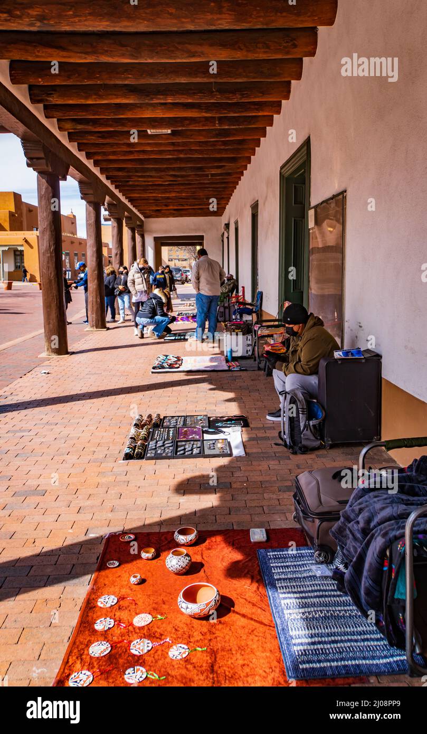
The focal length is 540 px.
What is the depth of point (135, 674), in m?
2.277
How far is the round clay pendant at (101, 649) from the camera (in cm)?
242.8
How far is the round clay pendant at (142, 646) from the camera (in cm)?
245.1
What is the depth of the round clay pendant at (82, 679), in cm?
225.8
